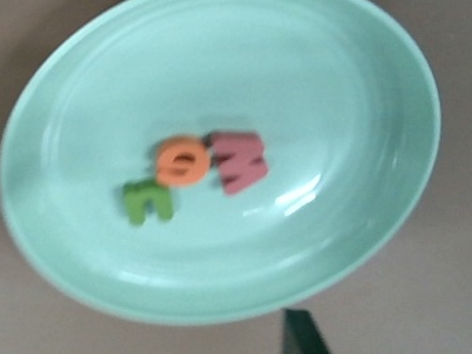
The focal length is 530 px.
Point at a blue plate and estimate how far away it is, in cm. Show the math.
Location: (285, 58)
Endpoints: (1, 209), (434, 86)
Size in pixels = sqrt((434 - 1)^2 + (209 - 86)^2) = 450 px
True size ≈ 19.1 cm
Depth = focal length * true size / size in pixels = 530 * 19.1 / 450 = 22.5 cm
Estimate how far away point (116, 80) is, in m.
0.225
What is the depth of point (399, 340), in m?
0.383
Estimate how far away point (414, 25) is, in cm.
23.6
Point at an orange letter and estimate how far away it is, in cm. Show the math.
Location: (183, 159)
Endpoints: (156, 161), (209, 161)
Size in pixels = 209 - 156 = 53 px
True size ≈ 2.5 cm
Depth = focal length * true size / size in pixels = 530 * 2.5 / 53 = 25.0 cm
